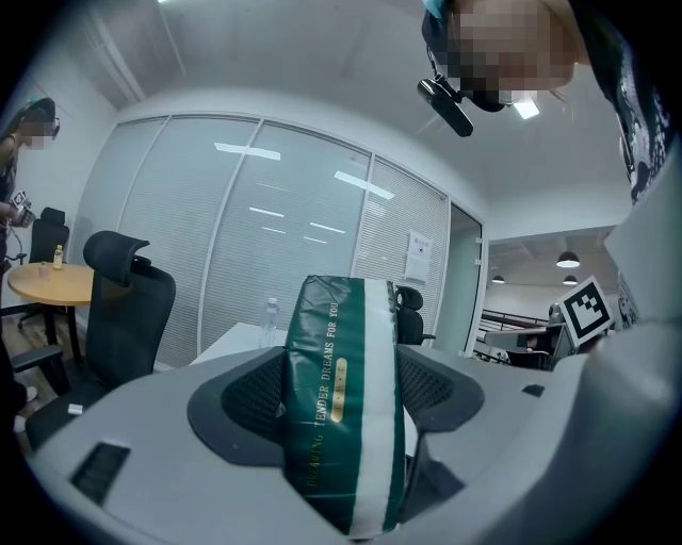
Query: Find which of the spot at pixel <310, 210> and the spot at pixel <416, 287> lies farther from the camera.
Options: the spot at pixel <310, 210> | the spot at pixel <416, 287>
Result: the spot at pixel <416, 287>
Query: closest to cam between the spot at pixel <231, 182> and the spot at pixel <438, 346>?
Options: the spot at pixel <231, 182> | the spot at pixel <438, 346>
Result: the spot at pixel <231, 182>
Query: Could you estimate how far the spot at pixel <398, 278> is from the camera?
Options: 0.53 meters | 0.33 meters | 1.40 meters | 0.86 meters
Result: 1.40 meters
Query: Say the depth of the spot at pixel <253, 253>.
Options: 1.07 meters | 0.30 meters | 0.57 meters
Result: 1.07 meters
